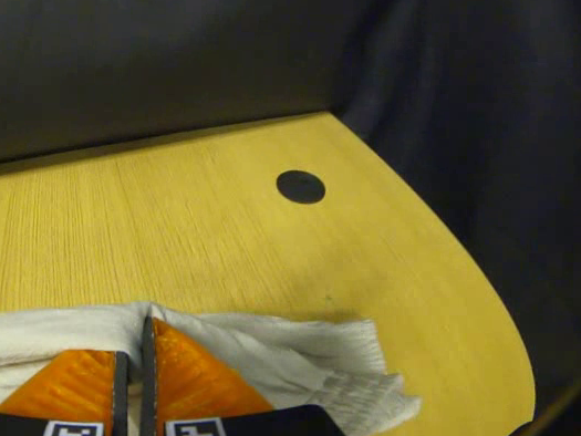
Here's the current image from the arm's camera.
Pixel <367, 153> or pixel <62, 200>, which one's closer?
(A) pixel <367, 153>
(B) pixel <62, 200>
B
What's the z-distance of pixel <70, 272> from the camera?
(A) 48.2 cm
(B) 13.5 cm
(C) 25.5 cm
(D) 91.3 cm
C
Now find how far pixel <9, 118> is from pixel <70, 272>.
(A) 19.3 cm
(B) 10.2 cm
A
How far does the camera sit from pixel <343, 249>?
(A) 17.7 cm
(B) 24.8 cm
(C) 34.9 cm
C
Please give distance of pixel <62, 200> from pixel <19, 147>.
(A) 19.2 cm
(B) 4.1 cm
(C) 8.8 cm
C
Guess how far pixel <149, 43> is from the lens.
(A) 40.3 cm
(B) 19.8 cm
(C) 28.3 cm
C
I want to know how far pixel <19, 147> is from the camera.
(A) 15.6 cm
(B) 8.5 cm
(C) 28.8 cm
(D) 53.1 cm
C
